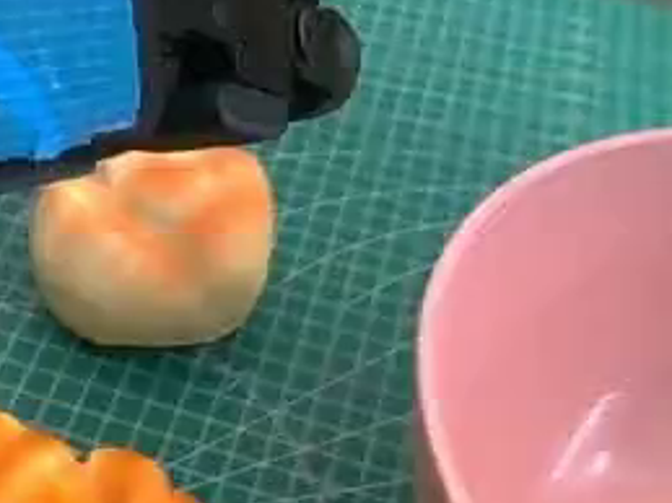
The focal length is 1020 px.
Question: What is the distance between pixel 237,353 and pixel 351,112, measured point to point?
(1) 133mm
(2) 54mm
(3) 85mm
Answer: (1) 133mm

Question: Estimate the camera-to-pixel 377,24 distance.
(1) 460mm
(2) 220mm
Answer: (1) 460mm

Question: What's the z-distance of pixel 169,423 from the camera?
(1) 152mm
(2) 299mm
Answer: (2) 299mm

